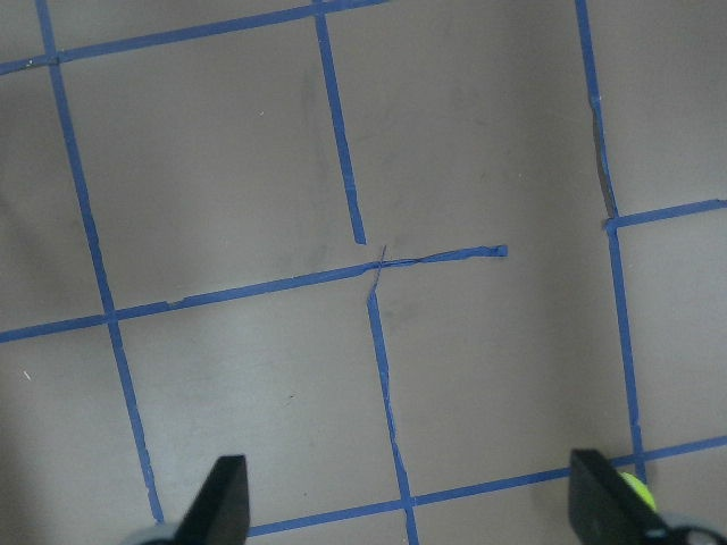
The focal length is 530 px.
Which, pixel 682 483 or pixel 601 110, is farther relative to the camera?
pixel 682 483

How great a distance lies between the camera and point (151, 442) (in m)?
0.511

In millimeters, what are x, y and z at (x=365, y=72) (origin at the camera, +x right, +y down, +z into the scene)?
(0, -184, 479)

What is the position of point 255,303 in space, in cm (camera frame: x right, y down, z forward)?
(-10.4, 2.8, 49.9)

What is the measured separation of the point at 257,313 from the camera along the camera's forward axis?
50.1 centimetres

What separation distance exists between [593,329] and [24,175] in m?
0.553

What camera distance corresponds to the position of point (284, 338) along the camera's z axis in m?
0.504

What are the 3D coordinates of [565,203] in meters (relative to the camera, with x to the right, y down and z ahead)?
(0.189, -0.067, 0.499)

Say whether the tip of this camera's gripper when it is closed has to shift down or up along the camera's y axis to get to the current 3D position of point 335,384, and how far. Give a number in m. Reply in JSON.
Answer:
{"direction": "down", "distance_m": 0.049}

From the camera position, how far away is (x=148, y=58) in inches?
18.52

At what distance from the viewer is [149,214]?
48.6 centimetres

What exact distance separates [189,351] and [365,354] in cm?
16.8

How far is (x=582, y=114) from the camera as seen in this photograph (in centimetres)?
49.0

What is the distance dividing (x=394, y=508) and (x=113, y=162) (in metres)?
0.427

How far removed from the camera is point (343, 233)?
49.5 centimetres

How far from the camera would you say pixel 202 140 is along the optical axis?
0.480 m

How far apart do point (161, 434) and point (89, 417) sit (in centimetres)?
7.1

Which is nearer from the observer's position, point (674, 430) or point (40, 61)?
point (40, 61)

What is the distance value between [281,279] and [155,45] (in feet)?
0.778

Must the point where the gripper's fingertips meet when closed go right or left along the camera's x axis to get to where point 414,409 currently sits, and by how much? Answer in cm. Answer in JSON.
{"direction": "right", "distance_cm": 3.6}

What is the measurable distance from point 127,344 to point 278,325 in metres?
0.144

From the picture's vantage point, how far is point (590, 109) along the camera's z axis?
1.606ft

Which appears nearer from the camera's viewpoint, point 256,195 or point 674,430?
point 256,195

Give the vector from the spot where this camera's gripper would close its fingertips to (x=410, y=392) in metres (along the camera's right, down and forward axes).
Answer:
(0.032, 0.057, 0.355)

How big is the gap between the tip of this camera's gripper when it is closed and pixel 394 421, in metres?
0.369
